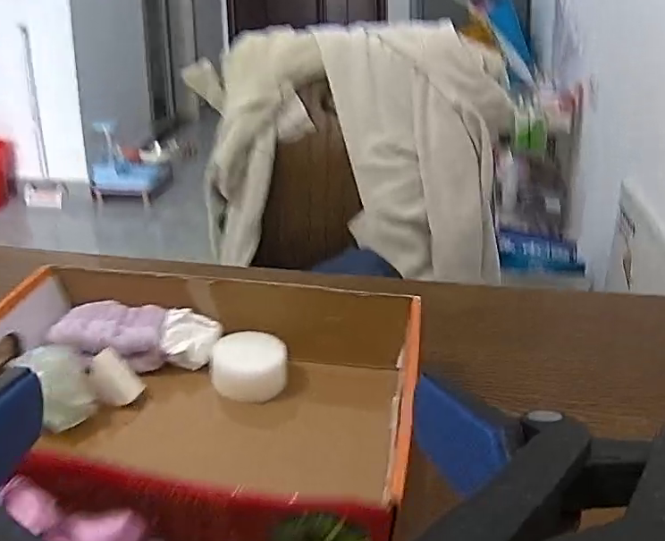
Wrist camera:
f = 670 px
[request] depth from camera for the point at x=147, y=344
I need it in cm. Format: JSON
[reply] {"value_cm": 50.1}
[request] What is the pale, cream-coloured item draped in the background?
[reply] It is a piece of clothing, like a coat or jacket, hung over the back of a chair.
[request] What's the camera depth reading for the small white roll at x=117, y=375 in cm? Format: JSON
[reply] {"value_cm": 46.8}
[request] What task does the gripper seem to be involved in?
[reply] Handling a cardboard box of small items
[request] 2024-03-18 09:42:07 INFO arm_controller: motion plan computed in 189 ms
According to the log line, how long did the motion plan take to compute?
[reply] 189 ms
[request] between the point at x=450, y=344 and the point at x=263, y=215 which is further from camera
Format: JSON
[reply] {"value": "point at x=263, y=215"}
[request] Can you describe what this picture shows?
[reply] An open cardboard box holding a few small items sits on a dark wooden table between blue-tipped gripper jaws, with a garment-draped chair and a room behind it.
